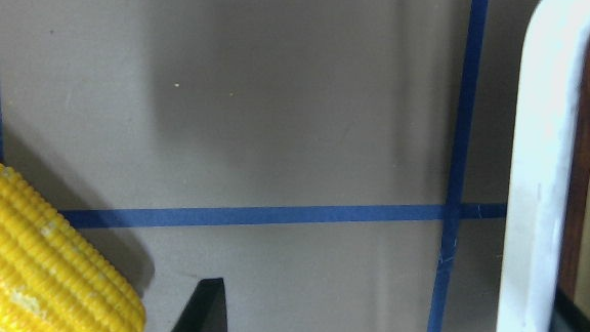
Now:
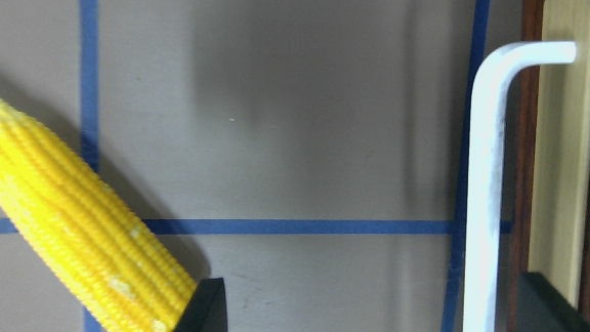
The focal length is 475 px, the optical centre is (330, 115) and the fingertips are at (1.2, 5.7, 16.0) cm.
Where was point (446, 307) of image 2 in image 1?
[434, 303]
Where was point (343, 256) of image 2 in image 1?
[316, 248]
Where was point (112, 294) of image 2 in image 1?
[15, 311]
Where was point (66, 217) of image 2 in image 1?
out of view
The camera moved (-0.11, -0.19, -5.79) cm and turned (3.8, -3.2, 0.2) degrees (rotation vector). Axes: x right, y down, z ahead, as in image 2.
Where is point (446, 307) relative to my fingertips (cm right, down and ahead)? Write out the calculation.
Match in image 1: (434, 303)
Lens distortion: small
Corrected for the turn = (434, 303) rotated by (-3.8, 3.2, -0.2) degrees = (466, 343)
Shift in y = 343 - 307 = 36 px
Pixels from centre = 343 - 115 = 228 px
Depth = (focal length · move down - pixels from centre · move ahead) / shift = (475 · (-0.19) - 228 · (-5.79)) / 36 = (-90.25 - (-1320.12)) / 36 = 1229.87 / 36 = 34.2 cm
Right of the camera = (x - centre x) · depth / focal length = (446 - 330) · 34.2 / 475 = 8.4 cm
Down from the camera = (y - centre y) · depth / focal length = (307 - 115) · 34.2 / 475 = 13.8 cm
Offset = (right, down, depth) - fingertips = (8.4, 13.8, 34.2) - (1.2, 5.7, 16.0) = (7.2, 8.1, 18.2) cm
Between the fingers? no
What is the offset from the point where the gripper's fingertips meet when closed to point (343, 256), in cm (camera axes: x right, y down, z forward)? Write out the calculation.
Match in image 1: (316, 248)
Lens distortion: small
Corrected for the turn = (316, 248) rotated by (-3.8, 3.2, -0.2) degrees = (343, 283)
Shift in y = 283 - 256 = 27 px
Pixels from centre = 283 - 115 = 168 px
Depth = (focal length · move down - pixels from centre · move ahead) / shift = (475 · (-0.19) - 168 · (-5.79)) / 27 = (-90.25 - (-972.72)) / 27 = 882.47 / 27 = 32.7 cm
Right of the camera = (x - centre x) · depth / focal length = (343 - 330) · 32.7 / 475 = 0.9 cm
Down from the camera = (y - centre y) · depth / focal length = (256 - 115) · 32.7 / 475 = 9.7 cm
Offset = (right, down, depth) - fingertips = (0.9, 9.7, 32.7) - (1.2, 5.7, 16.0) = (-0.3, 4.0, 16.7) cm
Between the fingers? no
